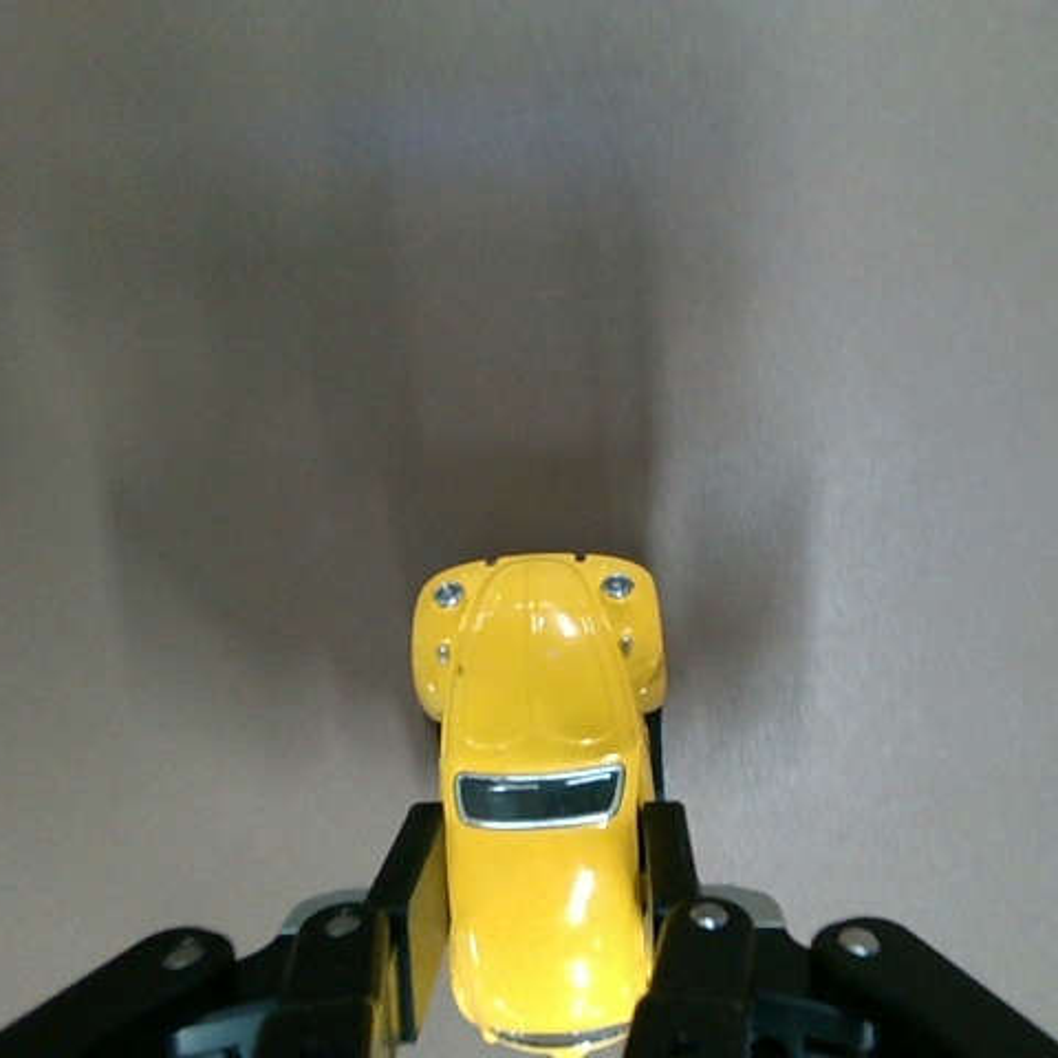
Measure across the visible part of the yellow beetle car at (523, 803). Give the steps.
Physical size ~ 3.3 cm
Endpoints: (441, 803), (642, 803)
Size in the image = 642 - 441 = 201 px
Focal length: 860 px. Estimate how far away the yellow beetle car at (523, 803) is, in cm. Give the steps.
Depth = focal length * physical size / size in the image = 860 * 3.3 / 201 = 14.1 cm
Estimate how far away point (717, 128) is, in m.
0.151
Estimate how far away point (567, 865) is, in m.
0.137
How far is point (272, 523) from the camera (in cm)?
16.7
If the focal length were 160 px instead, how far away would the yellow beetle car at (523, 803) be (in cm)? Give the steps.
Depth = focal length * physical size / size in the image = 160 * 3.3 / 201 = 2.6 cm
